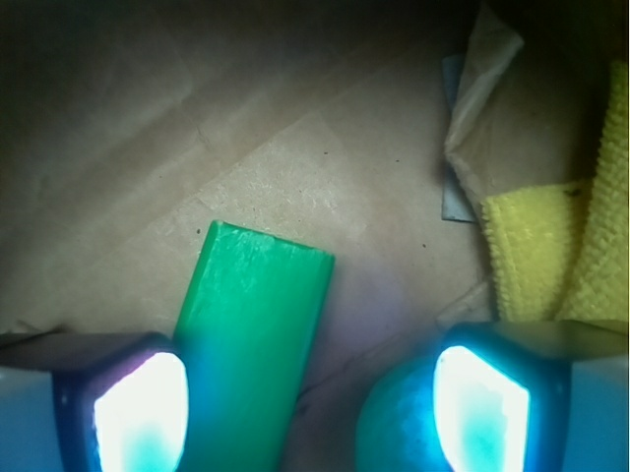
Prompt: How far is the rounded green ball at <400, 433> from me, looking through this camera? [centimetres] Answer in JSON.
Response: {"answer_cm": 7.3}

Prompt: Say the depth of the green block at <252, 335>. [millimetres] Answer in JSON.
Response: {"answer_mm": 71}

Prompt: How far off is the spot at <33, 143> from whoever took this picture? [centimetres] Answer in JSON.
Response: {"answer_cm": 7.9}

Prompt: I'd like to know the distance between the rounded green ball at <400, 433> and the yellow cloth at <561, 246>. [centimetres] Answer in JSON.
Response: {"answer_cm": 6.0}

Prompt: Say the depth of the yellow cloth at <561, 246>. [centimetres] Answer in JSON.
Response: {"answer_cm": 7.5}

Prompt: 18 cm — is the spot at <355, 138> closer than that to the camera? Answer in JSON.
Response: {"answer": true}

